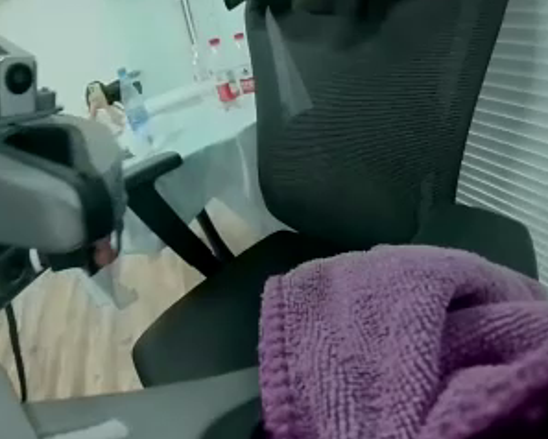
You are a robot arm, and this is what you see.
1. 90 cm: is point (x=262, y=89) farther than that from the camera? Format: JSON
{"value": false}
2. distance from camera to point (x=364, y=109)? (in centimeters) Format: JSON
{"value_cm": 40.0}
3. quick q: point (x=405, y=54) under 50 cm from the cam? Format: JSON
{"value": true}
4. I'm wondering how far point (x=181, y=8) is from point (x=144, y=283). (in centimeters) Format: JSON
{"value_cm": 338.3}
5. Distance from point (x=366, y=172) to point (x=262, y=89)? (in centimeters) Format: JSON
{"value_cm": 30.2}
6. which one closer to camera, point (x=144, y=283) or point (x=366, y=172)? Format: JSON
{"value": "point (x=366, y=172)"}
